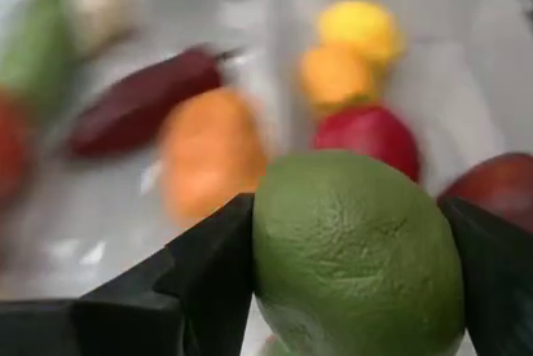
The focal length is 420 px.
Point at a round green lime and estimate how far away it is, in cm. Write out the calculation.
Pixel: (355, 259)
Edges: (254, 261), (459, 261)
Size in the image = 459 - 254 = 205 px
Physical size: about 4.4 cm
Distance from the camera = focal length * physical size / size in the image = 420 * 4.4 / 205 = 9.0 cm
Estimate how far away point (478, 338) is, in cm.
8.5
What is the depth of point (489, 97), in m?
0.328
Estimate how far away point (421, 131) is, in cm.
30.9
